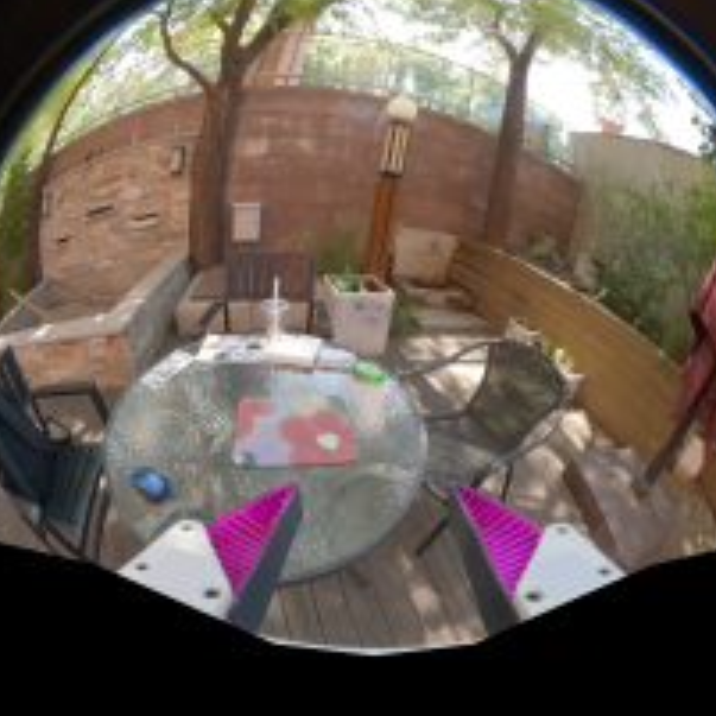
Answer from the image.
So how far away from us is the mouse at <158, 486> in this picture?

0.44 m

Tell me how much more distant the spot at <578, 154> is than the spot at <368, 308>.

1.24 m

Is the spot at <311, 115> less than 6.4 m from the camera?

Yes

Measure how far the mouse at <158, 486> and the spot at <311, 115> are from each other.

3.73 m

